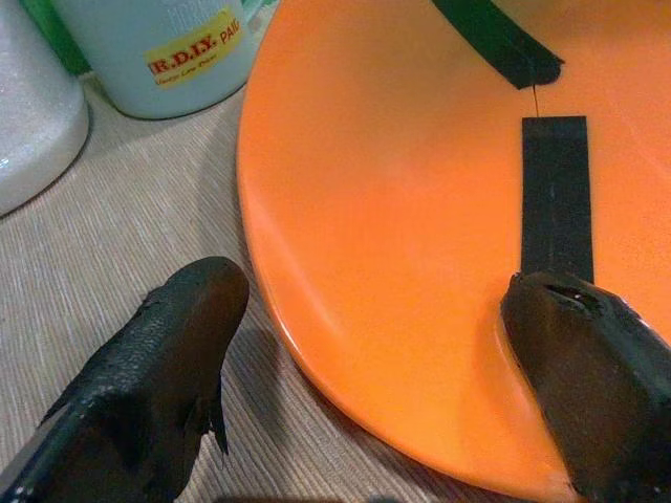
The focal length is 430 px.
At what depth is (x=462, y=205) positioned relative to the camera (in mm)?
122

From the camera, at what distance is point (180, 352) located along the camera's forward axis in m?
0.068

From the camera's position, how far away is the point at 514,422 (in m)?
0.087

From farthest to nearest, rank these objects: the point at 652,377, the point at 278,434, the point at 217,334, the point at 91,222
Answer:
the point at 91,222
the point at 278,434
the point at 217,334
the point at 652,377

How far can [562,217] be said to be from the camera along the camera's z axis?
120 mm

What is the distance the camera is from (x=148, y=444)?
6.3cm

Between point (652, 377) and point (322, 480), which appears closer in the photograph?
point (652, 377)

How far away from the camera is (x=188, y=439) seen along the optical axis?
0.073 metres

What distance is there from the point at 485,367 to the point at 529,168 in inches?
2.49

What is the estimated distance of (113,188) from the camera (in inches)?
6.94

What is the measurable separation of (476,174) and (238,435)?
97mm

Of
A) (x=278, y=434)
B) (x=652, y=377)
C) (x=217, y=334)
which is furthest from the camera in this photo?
(x=278, y=434)

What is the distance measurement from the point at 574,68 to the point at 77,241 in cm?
18.5

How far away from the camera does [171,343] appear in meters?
0.067

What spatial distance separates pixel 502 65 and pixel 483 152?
37mm

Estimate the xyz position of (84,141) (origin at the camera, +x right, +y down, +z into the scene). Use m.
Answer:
(-0.116, -0.050, 0.194)

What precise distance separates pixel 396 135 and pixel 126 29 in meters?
0.122

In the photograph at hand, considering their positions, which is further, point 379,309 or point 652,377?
point 379,309

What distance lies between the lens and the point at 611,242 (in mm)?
114

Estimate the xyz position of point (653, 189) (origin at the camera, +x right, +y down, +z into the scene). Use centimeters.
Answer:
(8.8, -1.7, 11.8)

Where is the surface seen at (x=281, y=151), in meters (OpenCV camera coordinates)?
(-0.018, -0.031, 0.133)

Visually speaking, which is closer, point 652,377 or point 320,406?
point 652,377
